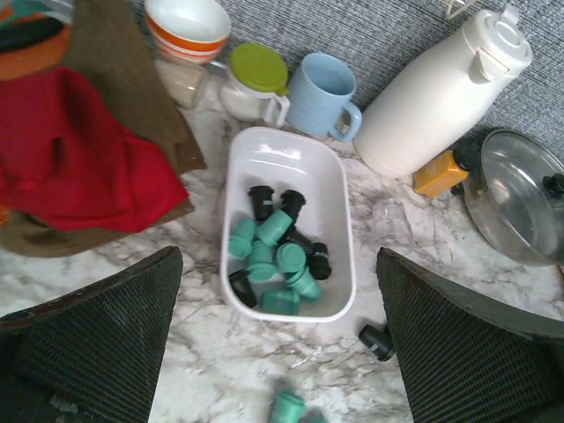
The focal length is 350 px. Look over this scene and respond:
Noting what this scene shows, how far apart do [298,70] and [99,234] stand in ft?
1.144

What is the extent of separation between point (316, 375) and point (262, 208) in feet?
0.709

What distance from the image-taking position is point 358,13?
0.519m

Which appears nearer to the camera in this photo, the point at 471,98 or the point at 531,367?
the point at 531,367

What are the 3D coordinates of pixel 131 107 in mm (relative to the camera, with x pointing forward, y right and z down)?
(422, -185, -129)

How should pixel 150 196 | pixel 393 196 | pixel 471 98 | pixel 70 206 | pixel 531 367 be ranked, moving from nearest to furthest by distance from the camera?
pixel 531 367
pixel 70 206
pixel 150 196
pixel 471 98
pixel 393 196

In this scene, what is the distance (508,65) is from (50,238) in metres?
0.550

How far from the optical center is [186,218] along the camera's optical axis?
0.433m

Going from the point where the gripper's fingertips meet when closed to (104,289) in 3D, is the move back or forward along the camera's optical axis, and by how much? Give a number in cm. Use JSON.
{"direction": "back", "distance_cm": 5.5}

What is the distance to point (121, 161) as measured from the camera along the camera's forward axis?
1.260 ft

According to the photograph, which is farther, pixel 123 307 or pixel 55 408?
pixel 123 307

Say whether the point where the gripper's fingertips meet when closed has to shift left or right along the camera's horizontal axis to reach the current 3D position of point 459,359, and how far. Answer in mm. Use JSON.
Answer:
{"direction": "right", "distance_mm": 49}

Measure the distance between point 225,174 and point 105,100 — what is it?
17.3 cm

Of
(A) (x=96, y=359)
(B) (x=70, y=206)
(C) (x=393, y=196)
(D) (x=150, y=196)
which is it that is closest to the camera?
(A) (x=96, y=359)

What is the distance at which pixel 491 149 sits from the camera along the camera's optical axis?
2.189ft

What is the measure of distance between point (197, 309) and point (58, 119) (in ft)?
0.782

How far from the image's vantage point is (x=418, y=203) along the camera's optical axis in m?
0.602

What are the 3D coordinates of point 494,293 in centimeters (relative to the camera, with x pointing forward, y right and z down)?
(58.2, 36.3, 13.7)

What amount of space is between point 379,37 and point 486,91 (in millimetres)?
197

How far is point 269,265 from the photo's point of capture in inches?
16.08

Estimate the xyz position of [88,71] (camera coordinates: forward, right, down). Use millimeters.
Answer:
(420, -237, -173)

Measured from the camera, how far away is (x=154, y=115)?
425 mm

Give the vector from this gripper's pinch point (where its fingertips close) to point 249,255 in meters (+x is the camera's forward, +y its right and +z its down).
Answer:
(0.275, -0.033, 0.034)

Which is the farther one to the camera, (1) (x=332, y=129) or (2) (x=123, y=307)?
(1) (x=332, y=129)

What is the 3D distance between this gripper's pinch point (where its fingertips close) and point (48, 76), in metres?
0.268

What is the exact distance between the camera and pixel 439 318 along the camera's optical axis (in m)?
0.092

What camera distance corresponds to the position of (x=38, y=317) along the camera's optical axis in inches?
2.86
